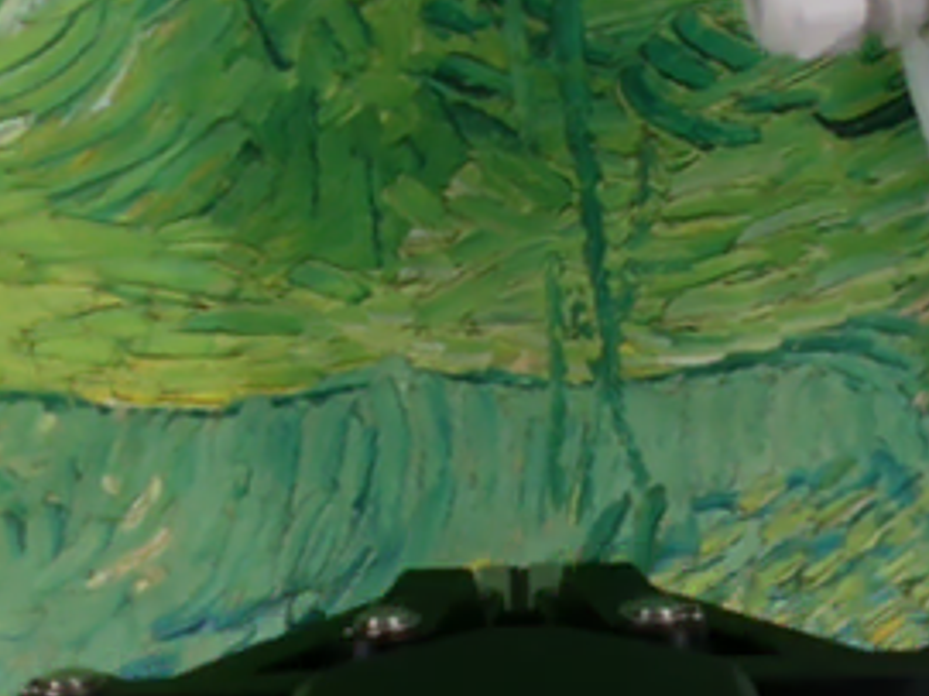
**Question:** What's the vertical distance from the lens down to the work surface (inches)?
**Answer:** 17.4

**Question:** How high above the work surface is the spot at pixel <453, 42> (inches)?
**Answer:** 0.0

